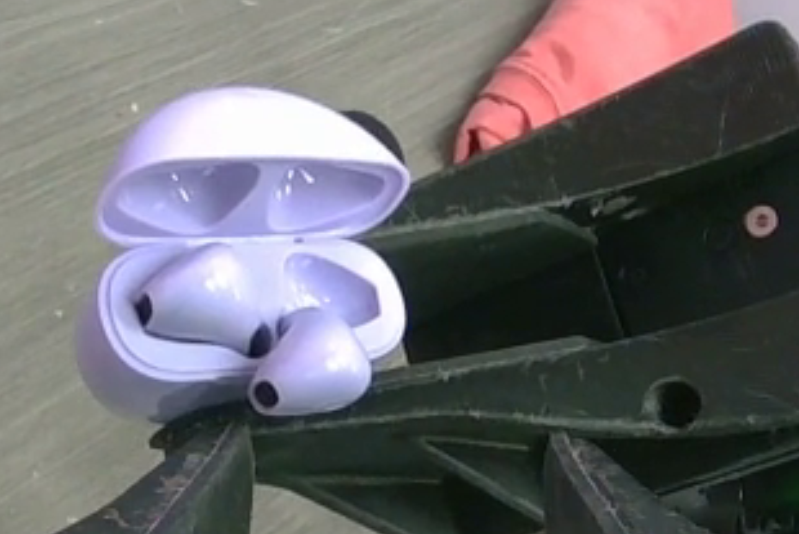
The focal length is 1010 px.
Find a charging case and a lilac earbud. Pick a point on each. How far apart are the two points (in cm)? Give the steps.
Charging case: pixel (266, 174), depth ≈ 13.7 cm
Lilac earbud: pixel (318, 370), depth ≈ 14.0 cm
Difference across the image ≈ 2.7 cm
Depth difference = 14.0 - 13.7 = 0.3 cm
Total distance = √(difference across the image² + depth difference²) = √(2.7² + 0.3²) = 2.7 cm
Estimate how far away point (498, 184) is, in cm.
17.6
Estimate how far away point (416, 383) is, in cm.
16.0
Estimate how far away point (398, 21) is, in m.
0.554
